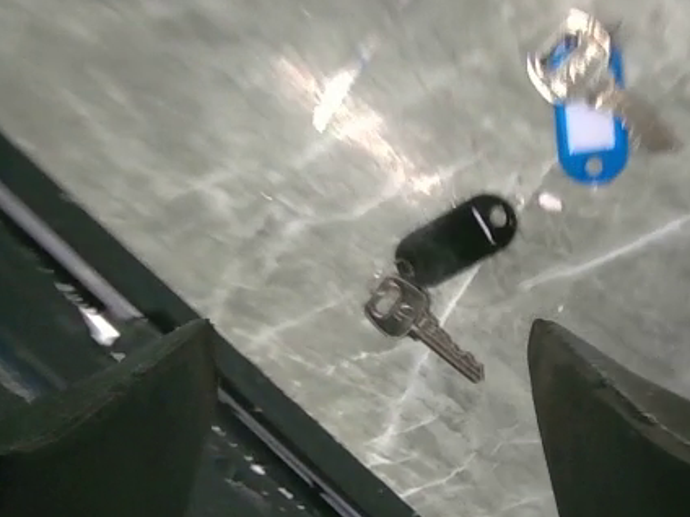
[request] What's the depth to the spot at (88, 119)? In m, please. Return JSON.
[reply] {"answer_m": 0.286}
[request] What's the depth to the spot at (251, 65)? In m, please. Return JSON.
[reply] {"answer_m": 0.249}
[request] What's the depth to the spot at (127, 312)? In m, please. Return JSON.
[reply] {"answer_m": 0.304}
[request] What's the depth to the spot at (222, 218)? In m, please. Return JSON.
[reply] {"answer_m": 0.270}
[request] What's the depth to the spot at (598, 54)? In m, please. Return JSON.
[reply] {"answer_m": 0.199}
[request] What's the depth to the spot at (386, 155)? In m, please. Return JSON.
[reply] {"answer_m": 0.235}
